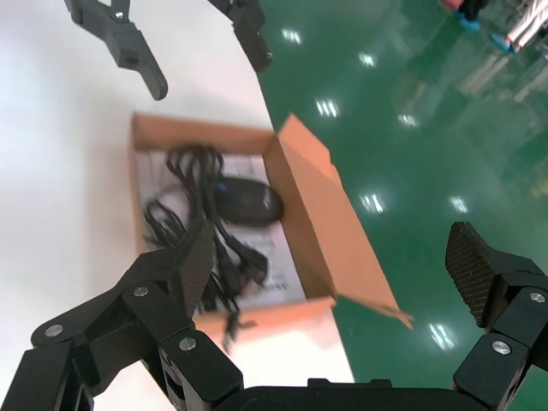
Query: I want to know how far point (282,199) is from the camera. In cm, please. Roughly is fine.
Result: Approximately 46cm
Query: What distance is there between point (291,373) and point (294,254) in cm? Roughly is fine.
Result: Approximately 13cm
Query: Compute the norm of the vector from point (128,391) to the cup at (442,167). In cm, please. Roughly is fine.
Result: No cup in view
